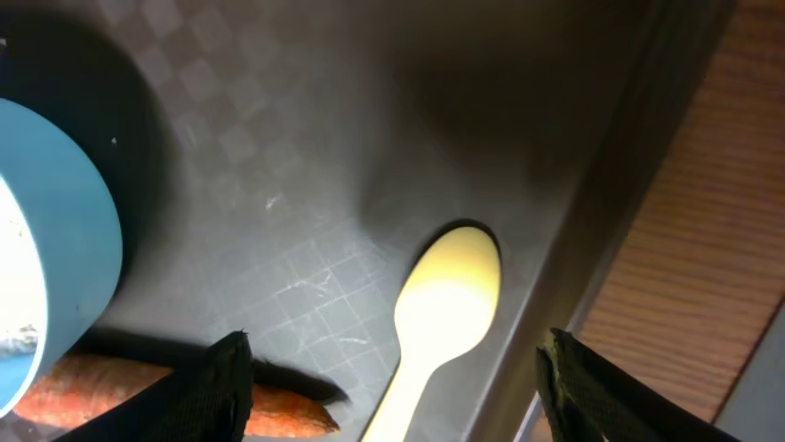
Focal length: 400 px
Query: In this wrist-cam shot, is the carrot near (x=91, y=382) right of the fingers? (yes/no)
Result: No.
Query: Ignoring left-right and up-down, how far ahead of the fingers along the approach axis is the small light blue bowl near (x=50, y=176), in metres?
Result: ~0.04 metres.
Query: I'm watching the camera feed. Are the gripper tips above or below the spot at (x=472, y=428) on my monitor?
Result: Above.
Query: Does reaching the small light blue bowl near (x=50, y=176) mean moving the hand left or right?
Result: Left.
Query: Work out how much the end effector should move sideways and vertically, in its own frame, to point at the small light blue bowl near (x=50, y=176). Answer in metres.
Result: Left 0.10 metres / up 0.03 metres.
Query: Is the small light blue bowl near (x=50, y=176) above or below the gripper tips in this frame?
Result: Above.
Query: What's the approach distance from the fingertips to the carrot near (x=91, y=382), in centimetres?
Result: ~4 centimetres.
